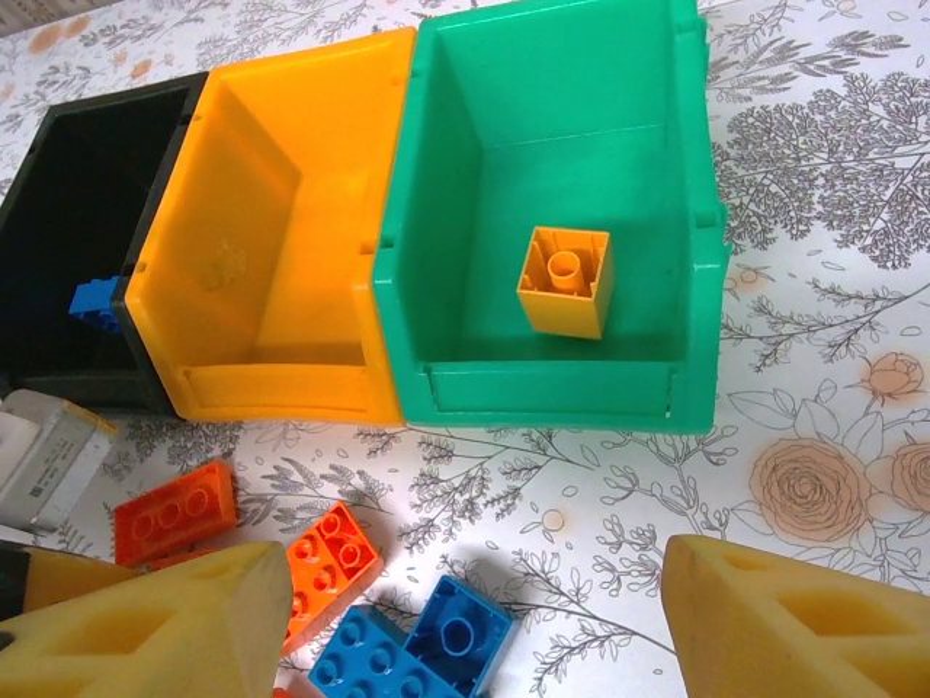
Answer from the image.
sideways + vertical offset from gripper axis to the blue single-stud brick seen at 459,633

left by 4mm and down by 115mm

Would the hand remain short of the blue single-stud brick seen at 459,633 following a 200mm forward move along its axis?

no

